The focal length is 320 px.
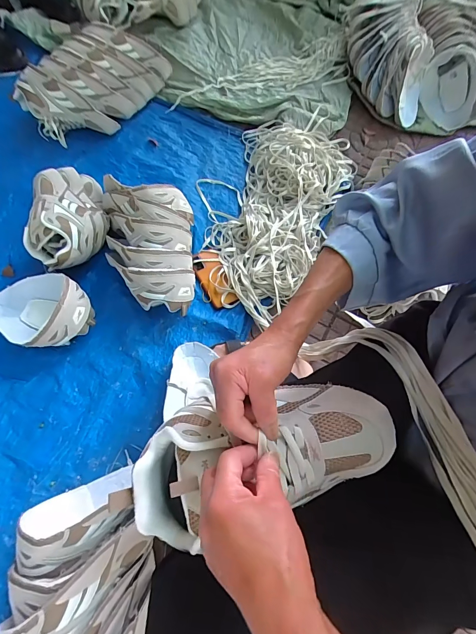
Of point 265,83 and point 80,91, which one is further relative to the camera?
point 265,83

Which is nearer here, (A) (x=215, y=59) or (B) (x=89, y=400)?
(B) (x=89, y=400)

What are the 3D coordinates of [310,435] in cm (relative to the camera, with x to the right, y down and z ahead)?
(6.7, 11.0, 29.7)

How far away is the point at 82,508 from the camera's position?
572 millimetres

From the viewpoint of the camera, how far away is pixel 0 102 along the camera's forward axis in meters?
0.980

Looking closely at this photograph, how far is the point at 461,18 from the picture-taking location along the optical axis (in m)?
1.010

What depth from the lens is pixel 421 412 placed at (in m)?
0.332

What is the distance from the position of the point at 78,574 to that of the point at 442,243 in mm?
597

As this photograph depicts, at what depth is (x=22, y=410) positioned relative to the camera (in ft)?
2.203

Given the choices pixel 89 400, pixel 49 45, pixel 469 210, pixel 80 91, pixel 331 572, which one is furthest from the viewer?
pixel 49 45

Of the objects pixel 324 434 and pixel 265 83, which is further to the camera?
pixel 265 83

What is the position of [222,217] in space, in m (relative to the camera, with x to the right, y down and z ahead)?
(-0.042, -0.270, 0.873)

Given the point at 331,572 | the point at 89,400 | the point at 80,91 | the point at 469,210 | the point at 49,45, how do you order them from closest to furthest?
the point at 469,210, the point at 331,572, the point at 89,400, the point at 80,91, the point at 49,45

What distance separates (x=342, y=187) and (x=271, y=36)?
74.5 centimetres

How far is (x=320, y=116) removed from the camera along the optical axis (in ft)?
3.274

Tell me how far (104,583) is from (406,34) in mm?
1545

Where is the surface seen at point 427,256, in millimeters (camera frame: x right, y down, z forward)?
(190, -61, 321)

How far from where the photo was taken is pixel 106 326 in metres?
0.734

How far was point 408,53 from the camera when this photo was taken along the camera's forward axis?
1.000 m

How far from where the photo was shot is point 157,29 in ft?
3.577

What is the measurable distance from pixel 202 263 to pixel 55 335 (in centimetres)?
36.7

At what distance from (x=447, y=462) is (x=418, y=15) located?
138.9 cm

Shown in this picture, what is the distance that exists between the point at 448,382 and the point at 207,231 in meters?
0.682
